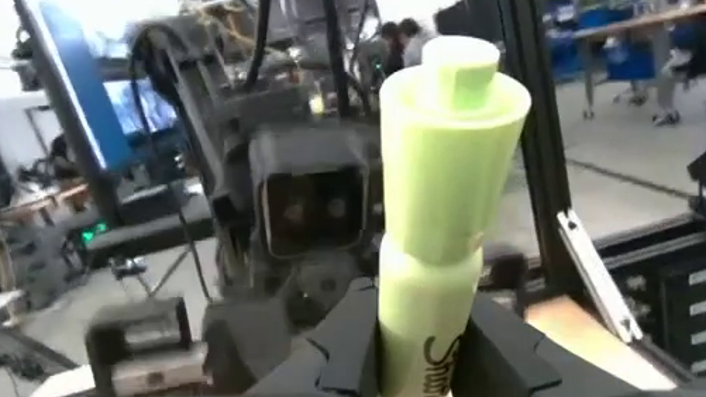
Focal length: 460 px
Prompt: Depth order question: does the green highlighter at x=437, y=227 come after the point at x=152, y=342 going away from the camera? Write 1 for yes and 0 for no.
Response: 0

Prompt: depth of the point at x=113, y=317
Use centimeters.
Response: It's 17.4 cm away.

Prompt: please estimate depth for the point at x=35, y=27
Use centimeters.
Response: Roughly 79.3 cm.

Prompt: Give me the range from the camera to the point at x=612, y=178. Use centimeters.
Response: I'd estimate 319.5 cm.

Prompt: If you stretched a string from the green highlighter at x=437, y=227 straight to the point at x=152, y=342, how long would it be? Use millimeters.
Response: 159 mm or so.

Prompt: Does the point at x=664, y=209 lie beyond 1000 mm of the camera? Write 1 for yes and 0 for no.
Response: 1

